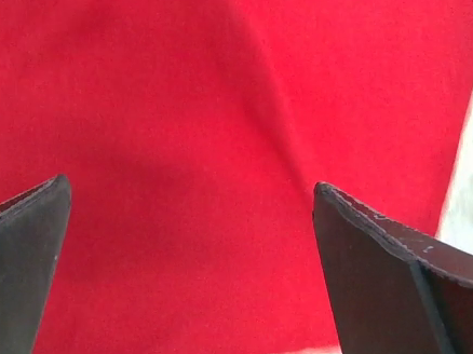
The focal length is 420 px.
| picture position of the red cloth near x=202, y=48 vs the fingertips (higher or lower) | Higher. |
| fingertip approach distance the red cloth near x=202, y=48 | 7.1 inches. |
